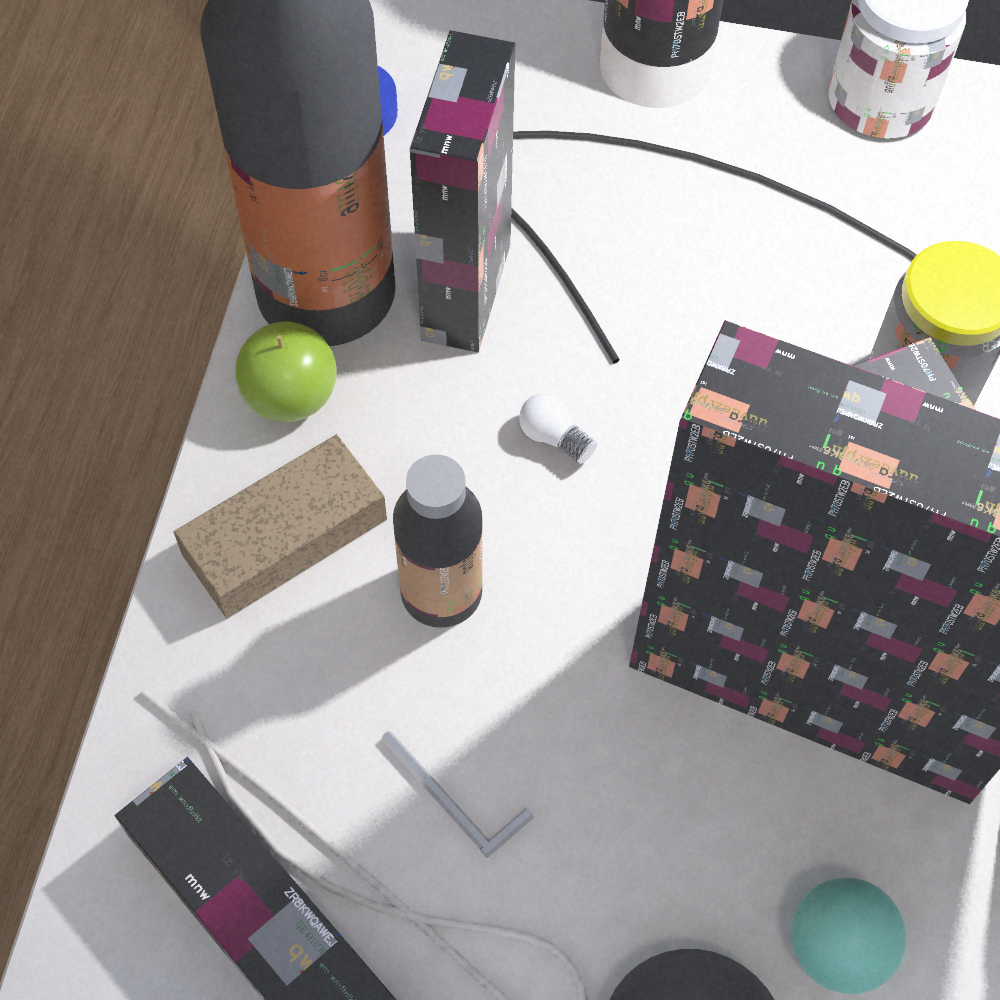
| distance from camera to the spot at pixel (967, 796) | 89.2 cm. |
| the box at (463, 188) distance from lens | 89.0 cm. |
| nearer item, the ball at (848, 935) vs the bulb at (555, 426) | The ball. |
